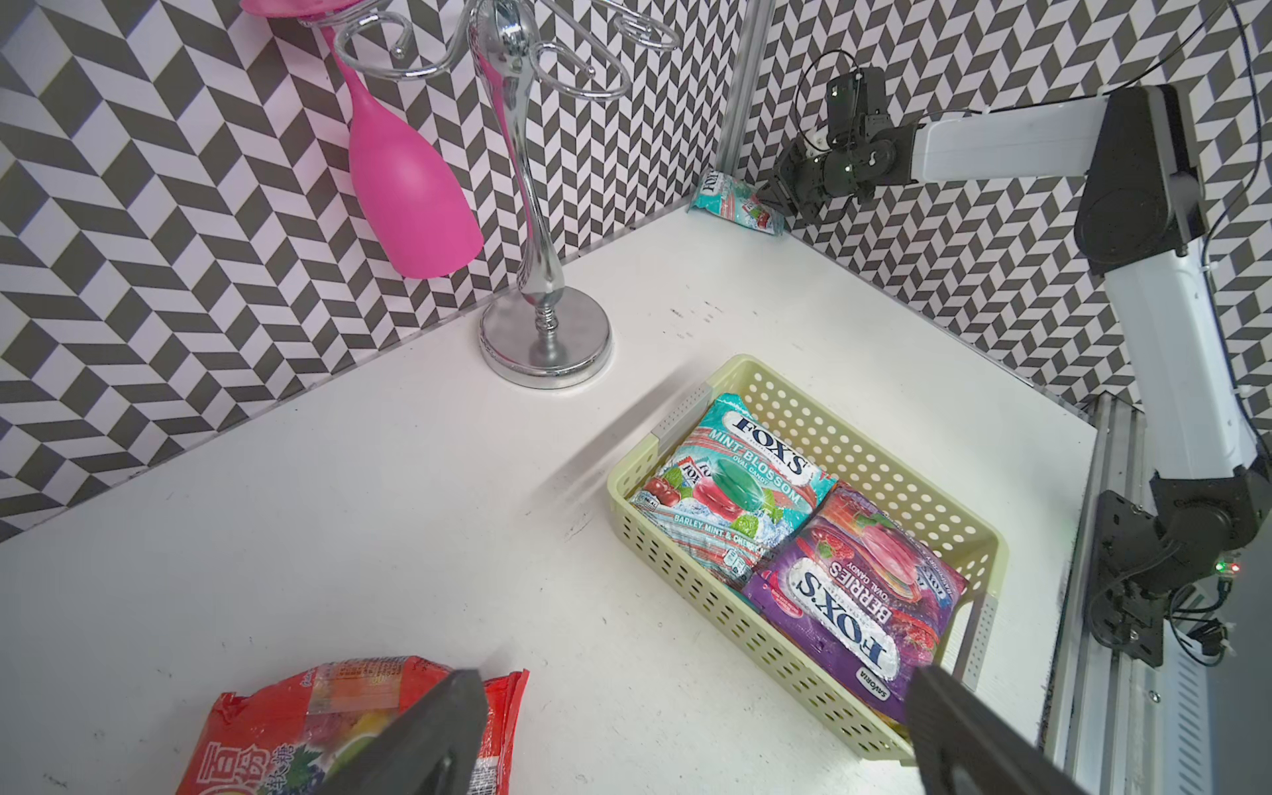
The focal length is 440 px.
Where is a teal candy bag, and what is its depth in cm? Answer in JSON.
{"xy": [726, 197], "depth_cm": 71.2}
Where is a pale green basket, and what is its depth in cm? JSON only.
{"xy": [823, 437], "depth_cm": 44.3}
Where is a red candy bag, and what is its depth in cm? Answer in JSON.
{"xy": [285, 735], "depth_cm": 25.1}
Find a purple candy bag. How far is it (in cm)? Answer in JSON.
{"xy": [854, 589], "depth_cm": 34.2}
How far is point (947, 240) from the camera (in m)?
0.674
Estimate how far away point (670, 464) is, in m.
0.385
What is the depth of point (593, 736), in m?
0.322
